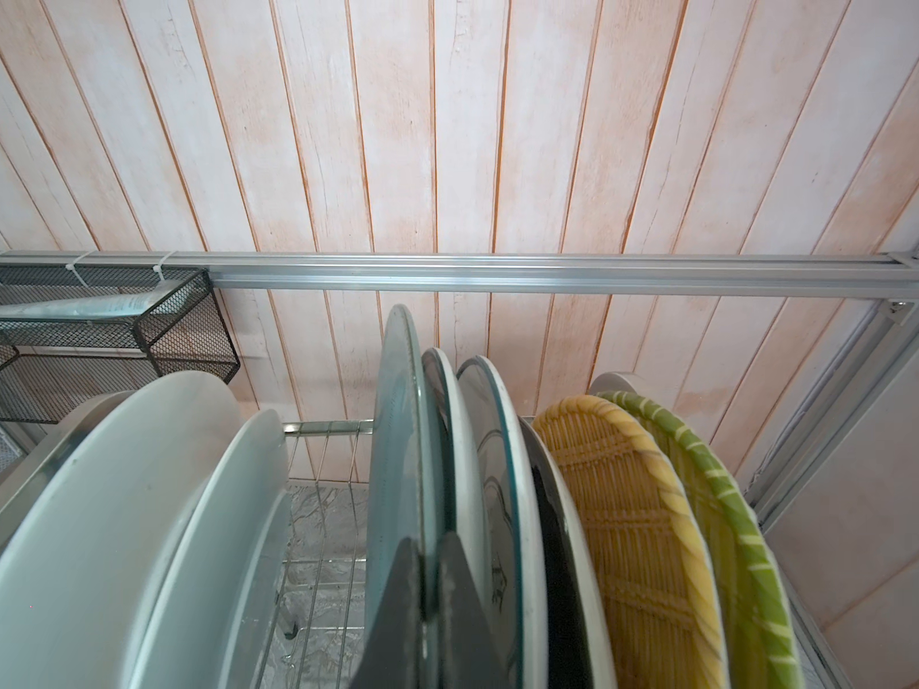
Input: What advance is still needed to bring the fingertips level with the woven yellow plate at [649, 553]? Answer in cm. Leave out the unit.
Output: 3.1
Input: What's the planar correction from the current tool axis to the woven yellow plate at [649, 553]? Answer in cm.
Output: 7.9 right / 4.0 down
